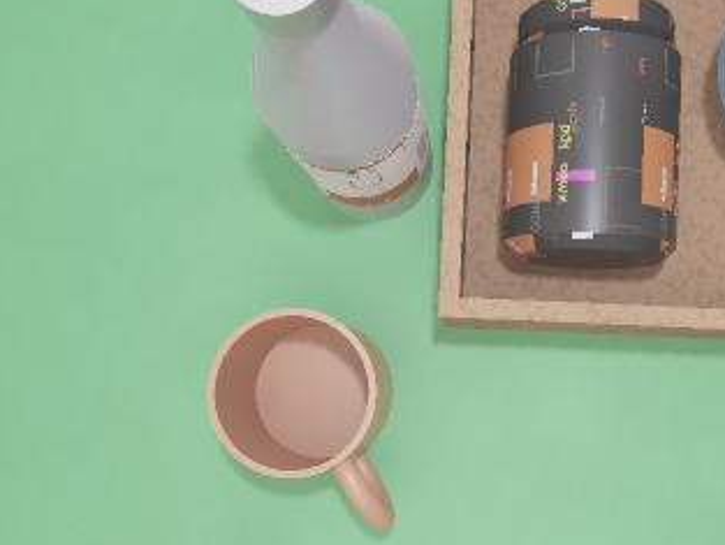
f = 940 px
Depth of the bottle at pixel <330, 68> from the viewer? 11.9 inches.
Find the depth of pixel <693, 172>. 18.3 inches.
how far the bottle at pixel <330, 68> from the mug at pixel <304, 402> 8.5 inches.
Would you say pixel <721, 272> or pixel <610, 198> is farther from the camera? Pixel <721, 272>.
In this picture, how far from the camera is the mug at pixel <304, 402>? 18.7 inches.
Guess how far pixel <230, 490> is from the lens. 18.8 inches.
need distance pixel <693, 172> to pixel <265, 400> 9.6 inches.
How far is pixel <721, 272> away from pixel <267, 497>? 10.0 inches.
